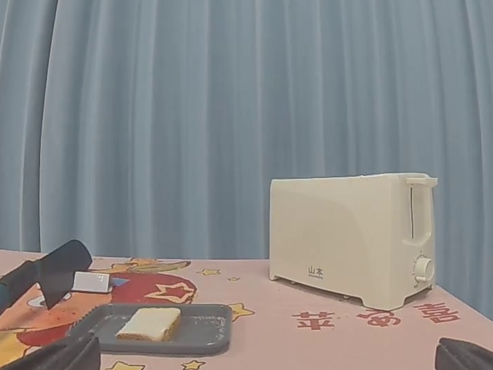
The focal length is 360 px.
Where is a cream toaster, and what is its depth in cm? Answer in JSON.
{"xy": [356, 238], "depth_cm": 42.0}
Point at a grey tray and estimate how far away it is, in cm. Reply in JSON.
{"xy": [203, 333], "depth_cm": 33.1}
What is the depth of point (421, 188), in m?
0.43
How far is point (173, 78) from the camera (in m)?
1.22
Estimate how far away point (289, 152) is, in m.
1.19
